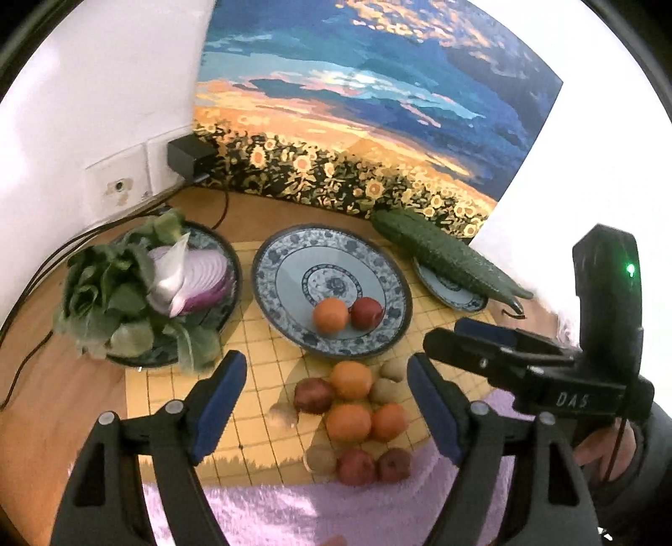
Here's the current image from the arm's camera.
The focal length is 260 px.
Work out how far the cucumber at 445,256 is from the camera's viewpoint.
Maybe 0.312 m.
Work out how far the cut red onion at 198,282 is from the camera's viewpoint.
Maybe 0.183 m.
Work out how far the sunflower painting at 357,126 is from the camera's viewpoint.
Maybe 0.287 m.
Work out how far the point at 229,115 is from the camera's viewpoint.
Maybe 0.268 m.
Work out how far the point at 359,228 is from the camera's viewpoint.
Maybe 0.382 m.
